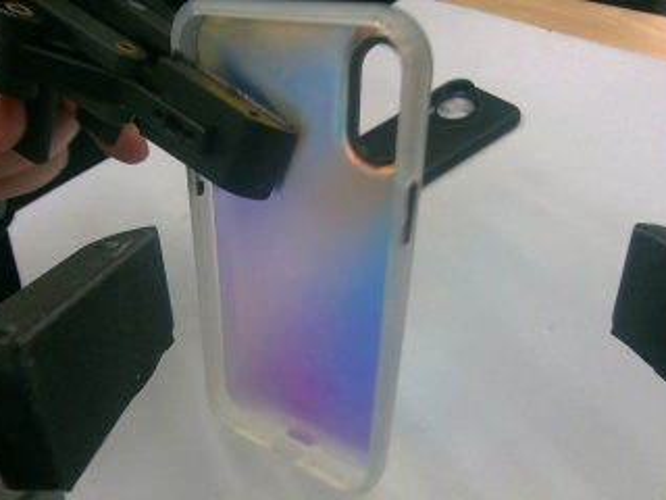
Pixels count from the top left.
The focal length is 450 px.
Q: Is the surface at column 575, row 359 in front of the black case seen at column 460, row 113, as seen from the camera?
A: yep
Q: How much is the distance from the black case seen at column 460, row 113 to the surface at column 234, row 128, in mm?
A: about 279 millimeters
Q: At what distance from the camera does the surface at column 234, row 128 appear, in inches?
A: about 5 inches
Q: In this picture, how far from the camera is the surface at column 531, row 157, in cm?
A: about 31 centimeters
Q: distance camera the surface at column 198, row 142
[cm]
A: about 12 centimeters
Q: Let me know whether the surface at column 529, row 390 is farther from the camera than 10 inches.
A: nope
